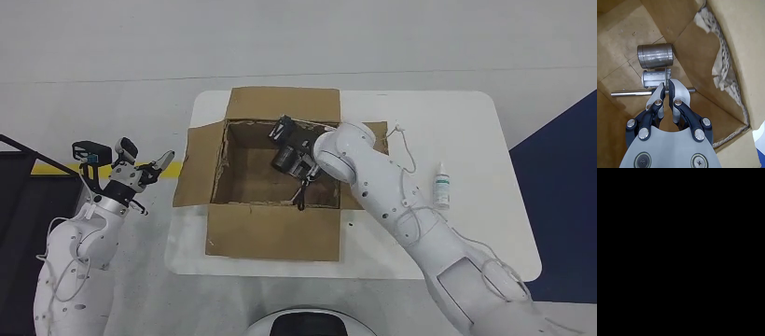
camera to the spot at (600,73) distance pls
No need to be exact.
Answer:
around 0.16 metres
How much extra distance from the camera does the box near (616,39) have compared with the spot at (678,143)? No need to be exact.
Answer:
around 0.09 metres
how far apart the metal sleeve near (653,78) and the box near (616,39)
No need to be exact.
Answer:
around 0.13 metres
